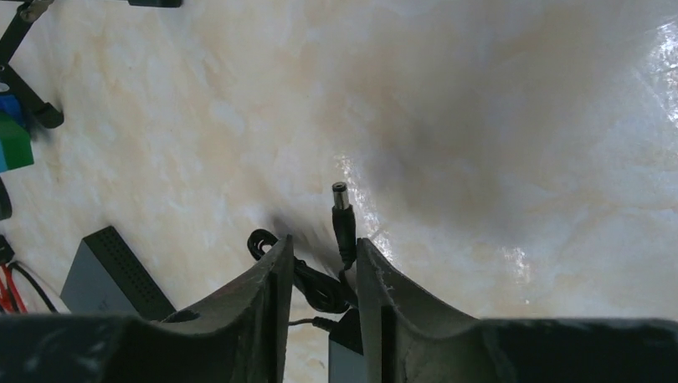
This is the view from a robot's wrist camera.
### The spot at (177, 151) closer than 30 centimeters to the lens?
Yes.

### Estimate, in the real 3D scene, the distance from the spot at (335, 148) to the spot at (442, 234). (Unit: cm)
6 centimeters.

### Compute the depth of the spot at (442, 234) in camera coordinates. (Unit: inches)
6 inches.

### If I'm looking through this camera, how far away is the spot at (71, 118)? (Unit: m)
0.28 meters.

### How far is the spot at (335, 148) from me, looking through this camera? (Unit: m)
0.17 meters.

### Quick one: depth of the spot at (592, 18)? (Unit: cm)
11 centimeters.

